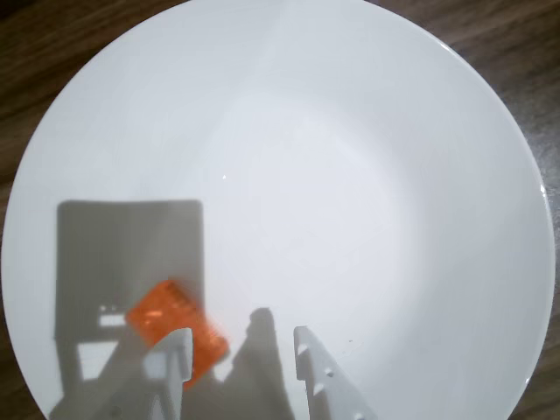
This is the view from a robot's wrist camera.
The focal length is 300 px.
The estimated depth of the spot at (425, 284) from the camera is eleven centimetres.
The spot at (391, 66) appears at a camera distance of ten centimetres.
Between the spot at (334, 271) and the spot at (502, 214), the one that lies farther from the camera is the spot at (334, 271).
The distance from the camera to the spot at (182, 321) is eleven centimetres.
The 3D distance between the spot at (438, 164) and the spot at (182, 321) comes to ten centimetres.
